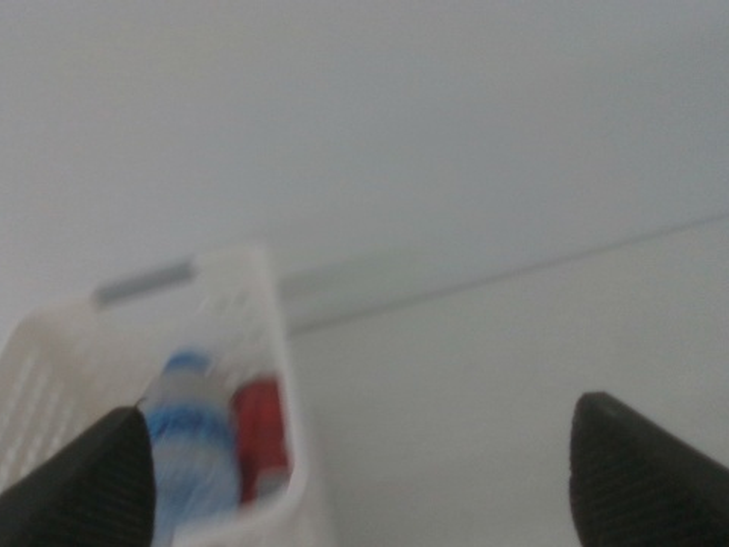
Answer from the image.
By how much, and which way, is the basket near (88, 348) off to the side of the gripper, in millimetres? Left 181 mm
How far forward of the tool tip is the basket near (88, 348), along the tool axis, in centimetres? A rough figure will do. Approx. 34 cm
